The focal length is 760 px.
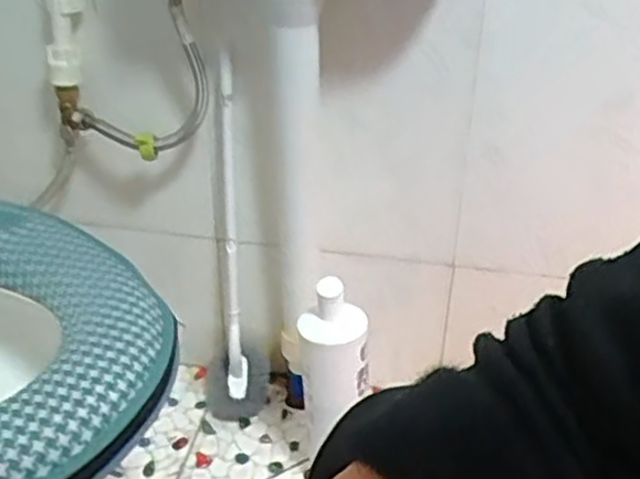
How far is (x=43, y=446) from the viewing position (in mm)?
447

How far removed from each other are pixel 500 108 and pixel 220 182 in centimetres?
35.3

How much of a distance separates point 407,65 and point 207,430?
1.742 feet

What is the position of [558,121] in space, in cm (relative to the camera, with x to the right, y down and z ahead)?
(27.2, -13.4, 85.1)

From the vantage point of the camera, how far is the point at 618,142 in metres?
0.846

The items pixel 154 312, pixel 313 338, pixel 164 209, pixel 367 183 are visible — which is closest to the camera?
pixel 154 312

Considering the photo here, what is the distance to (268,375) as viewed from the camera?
1049 mm

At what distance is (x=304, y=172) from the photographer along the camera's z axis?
0.892 m

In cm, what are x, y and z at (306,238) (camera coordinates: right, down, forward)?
(-1.6, -0.1, 92.0)

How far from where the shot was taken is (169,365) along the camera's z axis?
0.533 meters

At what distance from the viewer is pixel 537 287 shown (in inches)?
36.56

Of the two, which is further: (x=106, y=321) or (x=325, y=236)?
(x=325, y=236)

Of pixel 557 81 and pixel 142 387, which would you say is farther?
pixel 557 81

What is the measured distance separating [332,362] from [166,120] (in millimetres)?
498

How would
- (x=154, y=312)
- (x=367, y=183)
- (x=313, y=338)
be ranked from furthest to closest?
1. (x=367, y=183)
2. (x=313, y=338)
3. (x=154, y=312)

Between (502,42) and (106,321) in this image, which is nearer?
(106,321)

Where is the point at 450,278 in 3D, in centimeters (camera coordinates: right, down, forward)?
(16.4, 4.9, 94.3)

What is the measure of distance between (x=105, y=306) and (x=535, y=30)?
54.1cm

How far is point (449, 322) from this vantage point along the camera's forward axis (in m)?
0.955

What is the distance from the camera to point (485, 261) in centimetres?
92.9

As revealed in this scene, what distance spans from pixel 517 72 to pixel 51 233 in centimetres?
51.9

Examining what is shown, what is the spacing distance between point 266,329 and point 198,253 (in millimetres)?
139

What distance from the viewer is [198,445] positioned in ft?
3.190
